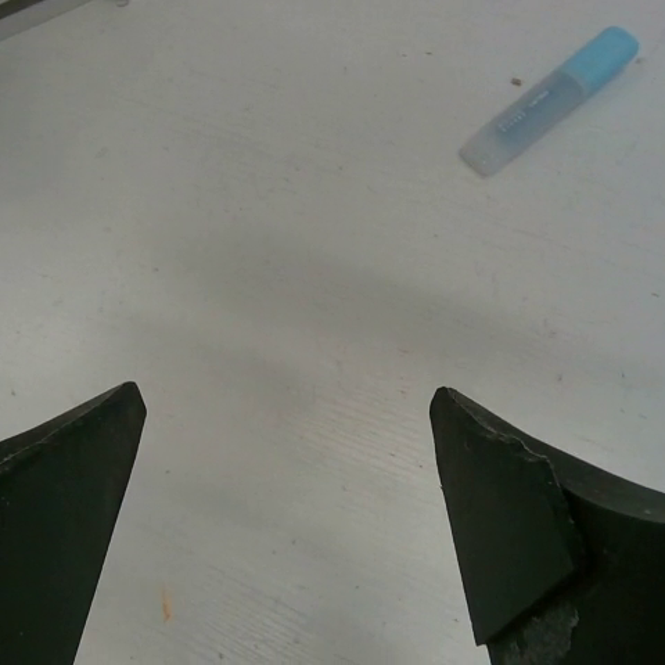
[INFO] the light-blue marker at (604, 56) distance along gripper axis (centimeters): 24
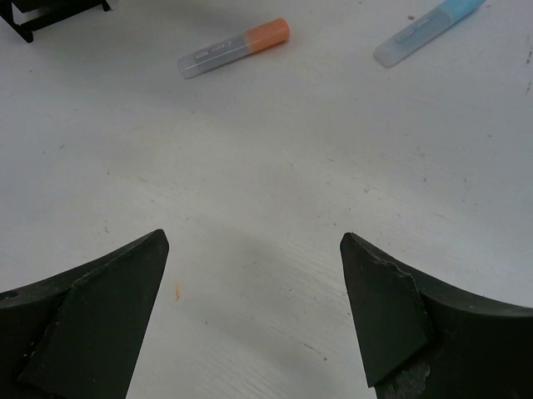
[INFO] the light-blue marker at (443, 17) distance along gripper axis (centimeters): 25
